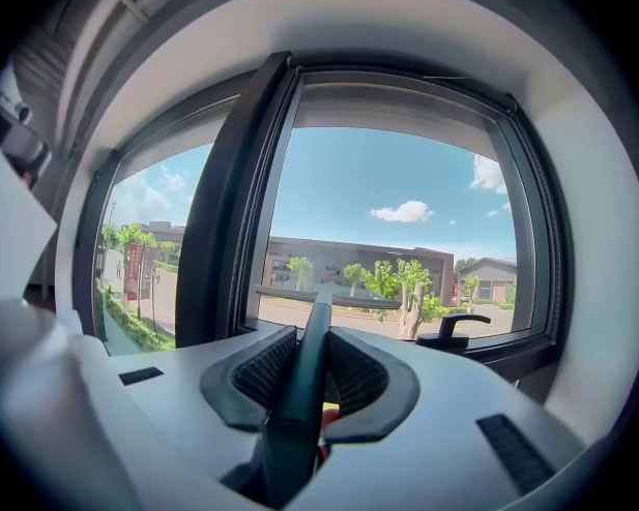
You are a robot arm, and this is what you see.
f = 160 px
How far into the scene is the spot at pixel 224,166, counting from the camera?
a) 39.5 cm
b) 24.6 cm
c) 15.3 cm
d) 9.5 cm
b
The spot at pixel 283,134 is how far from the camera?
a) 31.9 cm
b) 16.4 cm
a
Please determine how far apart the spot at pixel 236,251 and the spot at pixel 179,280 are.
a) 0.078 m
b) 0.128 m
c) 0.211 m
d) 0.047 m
b
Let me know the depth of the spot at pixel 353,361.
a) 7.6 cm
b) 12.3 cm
a
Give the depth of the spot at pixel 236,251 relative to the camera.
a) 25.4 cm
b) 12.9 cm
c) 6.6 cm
a
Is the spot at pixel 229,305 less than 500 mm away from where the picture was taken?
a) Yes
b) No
a
